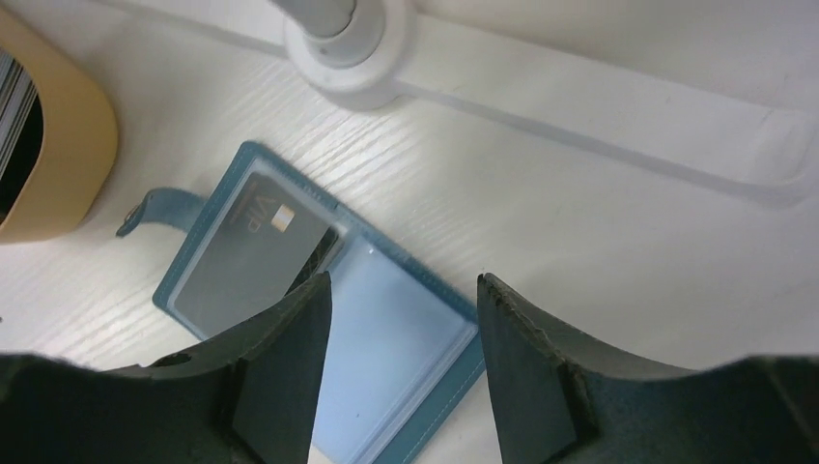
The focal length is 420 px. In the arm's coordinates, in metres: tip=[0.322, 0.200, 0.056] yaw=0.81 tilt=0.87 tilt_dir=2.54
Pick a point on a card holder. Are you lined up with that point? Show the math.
Card holder: at (405, 355)
Spot straight below the gripper: (422, 266)
Offset right in the picture ≈ -0.008 m
Offset up in the picture ≈ -0.044 m
Picture right, in the arm's axes = (cos(yaw), sin(yaw)) = (cos(0.81), sin(0.81)) = (0.689, 0.724)
Picture up, in the arm's axes = (-sin(yaw), cos(yaw)) = (-0.724, 0.689)
Move = offset right × picture right + offset up × picture up = -0.008 × (0.689, 0.724) + (-0.044) × (-0.724, 0.689) = (0.026, -0.036) m
Goal = tip + move = (0.322, 0.200) + (0.026, -0.036) = (0.348, 0.164) m
Distance to move = √(0.026² + (-0.036)²) = 0.044 m
Lined up (within 0.02 m)? 0.044 ≥ 0.02, so no
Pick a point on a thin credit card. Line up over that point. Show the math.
Thin credit card: at (271, 244)
Spot straight below the gripper: (422, 266)
Offset right in the picture ≈ -0.074 m
Offset up in the picture ≈ 0.010 m
Picture right, in the arm's axes = (cos(yaw), sin(yaw)) = (cos(0.81), sin(0.81)) = (0.689, 0.724)
Picture up, in the arm's axes = (-sin(yaw), cos(yaw)) = (-0.724, 0.689)
Move = offset right × picture right + offset up × picture up = -0.074 × (0.689, 0.724) + 0.010 × (-0.724, 0.689) = (-0.058, -0.047) m
Goal = tip + move = (0.322, 0.200) + (-0.058, -0.047) = (0.264, 0.153) m
Distance to move = √((-0.058)² + (-0.047)²) = 0.075 m
Lined up before moving (within 0.02 m)? 0.075 ≥ 0.02, so no
